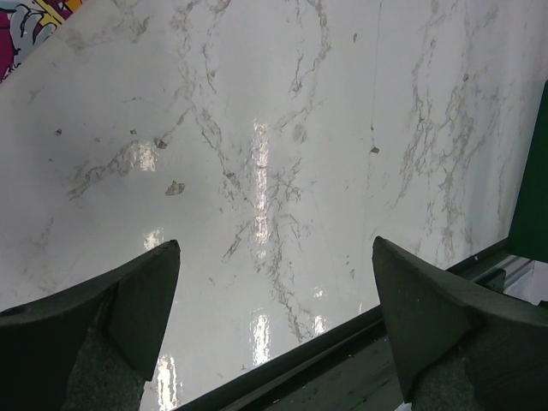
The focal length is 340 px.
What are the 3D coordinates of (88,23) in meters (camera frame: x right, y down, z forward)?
(-0.081, -0.079, 0.142)

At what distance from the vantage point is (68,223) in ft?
0.499

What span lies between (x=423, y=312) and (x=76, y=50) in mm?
167

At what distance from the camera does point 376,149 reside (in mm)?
285

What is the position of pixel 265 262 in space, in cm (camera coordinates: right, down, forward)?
(-1.0, 3.8, 23.1)

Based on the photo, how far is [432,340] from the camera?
90mm

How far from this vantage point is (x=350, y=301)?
304 millimetres

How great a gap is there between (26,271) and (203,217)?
8.6cm

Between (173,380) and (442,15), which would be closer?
(173,380)

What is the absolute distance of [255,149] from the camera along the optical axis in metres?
0.208

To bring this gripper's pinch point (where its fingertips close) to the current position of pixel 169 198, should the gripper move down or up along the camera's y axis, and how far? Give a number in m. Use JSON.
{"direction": "up", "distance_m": 0.023}

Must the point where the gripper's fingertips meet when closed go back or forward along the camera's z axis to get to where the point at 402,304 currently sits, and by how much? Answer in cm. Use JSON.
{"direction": "back", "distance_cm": 3.7}

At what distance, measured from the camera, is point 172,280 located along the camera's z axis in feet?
0.456

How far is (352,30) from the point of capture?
0.788 feet

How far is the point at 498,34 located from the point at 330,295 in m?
0.367

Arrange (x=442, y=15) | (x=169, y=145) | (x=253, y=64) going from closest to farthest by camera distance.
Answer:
(x=169, y=145), (x=253, y=64), (x=442, y=15)

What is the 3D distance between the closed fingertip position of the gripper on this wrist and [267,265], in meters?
0.086

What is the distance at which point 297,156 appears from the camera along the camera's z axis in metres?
0.231

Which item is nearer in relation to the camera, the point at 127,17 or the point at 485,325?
the point at 485,325

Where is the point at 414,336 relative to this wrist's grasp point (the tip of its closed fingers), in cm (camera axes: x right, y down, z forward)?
(4.3, 2.1, -4.7)

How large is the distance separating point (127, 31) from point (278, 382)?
260 mm

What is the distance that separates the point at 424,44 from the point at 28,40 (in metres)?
0.298

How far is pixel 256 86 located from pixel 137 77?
69mm

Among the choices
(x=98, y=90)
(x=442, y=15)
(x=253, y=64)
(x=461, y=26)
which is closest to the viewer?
(x=98, y=90)

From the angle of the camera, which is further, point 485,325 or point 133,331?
point 133,331

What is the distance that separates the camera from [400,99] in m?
0.292

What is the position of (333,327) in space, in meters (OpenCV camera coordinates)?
(0.048, 0.107, 0.296)
